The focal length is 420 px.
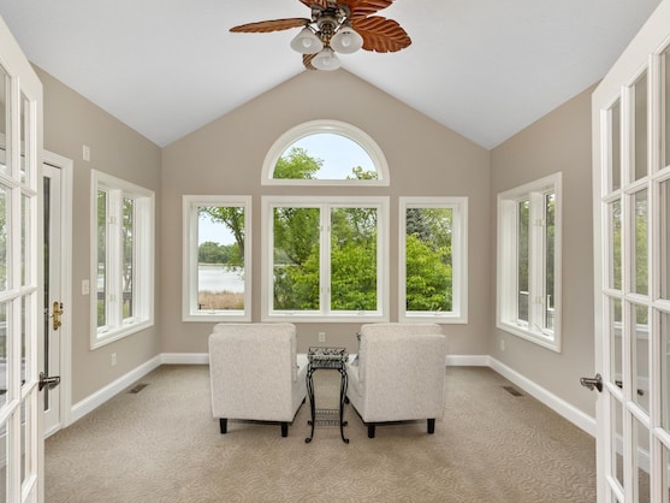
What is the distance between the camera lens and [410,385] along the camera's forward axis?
3.04m

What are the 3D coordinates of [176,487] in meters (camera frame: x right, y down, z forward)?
(-0.93, 1.38, 2.47)

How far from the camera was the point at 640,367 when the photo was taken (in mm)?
1225

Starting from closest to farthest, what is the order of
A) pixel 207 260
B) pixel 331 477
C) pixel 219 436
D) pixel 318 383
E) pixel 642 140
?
pixel 642 140, pixel 331 477, pixel 219 436, pixel 318 383, pixel 207 260

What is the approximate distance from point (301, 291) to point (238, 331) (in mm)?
2353

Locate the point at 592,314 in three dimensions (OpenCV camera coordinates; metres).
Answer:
(2.01, 0.49, 3.34)

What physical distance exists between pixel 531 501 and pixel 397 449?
884mm

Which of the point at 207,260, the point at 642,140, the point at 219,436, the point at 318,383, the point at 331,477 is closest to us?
the point at 642,140

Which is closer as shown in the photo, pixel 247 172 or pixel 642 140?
pixel 642 140

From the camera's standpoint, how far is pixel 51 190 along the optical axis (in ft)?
10.7

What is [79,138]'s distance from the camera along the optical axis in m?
3.52

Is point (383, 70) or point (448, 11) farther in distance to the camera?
point (383, 70)

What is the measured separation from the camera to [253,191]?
5.25m

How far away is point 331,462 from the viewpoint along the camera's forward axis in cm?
277

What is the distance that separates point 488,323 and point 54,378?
4755 mm

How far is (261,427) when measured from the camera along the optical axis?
131 inches

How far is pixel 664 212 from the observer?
1.08 m

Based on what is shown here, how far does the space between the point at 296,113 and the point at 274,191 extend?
101cm

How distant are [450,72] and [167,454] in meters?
3.97

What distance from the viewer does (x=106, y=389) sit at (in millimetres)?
3896

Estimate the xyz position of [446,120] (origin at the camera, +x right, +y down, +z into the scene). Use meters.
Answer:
(1.33, -1.55, 5.07)

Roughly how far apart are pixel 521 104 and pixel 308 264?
115 inches

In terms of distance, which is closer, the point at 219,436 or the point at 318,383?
the point at 219,436
